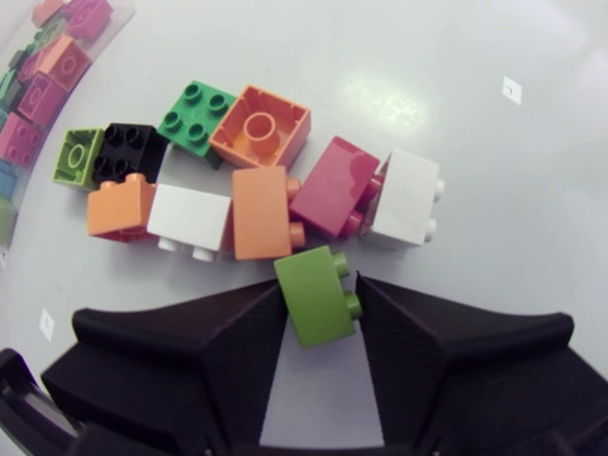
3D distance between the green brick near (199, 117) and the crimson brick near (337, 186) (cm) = 7
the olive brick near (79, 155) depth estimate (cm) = 12
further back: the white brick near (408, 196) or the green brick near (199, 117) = green brick
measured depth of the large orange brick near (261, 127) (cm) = 12
